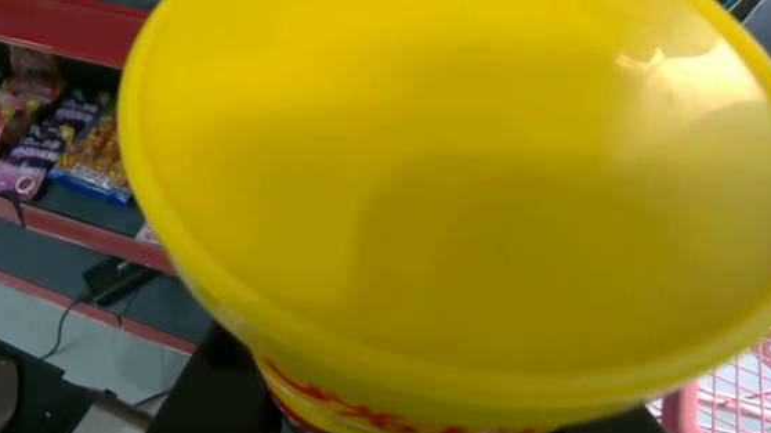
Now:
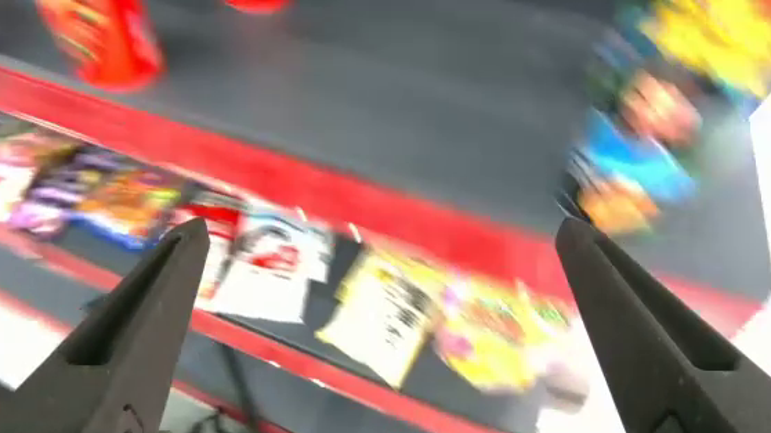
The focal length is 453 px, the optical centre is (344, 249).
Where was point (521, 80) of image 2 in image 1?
out of view
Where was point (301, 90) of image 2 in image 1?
out of view
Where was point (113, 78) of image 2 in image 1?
out of view
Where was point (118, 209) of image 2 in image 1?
[97, 163]
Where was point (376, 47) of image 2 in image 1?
out of view
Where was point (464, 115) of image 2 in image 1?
out of view
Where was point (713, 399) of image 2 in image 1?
on the gripper
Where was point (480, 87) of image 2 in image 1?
out of view
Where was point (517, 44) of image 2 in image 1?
out of view
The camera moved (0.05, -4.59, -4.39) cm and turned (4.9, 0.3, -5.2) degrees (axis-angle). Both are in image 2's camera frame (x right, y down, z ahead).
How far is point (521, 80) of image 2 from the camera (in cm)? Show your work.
Match in image 1: out of view, so can't triangulate
Depth ≈ 38.3 cm
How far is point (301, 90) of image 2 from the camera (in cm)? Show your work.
Match in image 1: out of view, so can't triangulate
Depth ≈ 37.2 cm
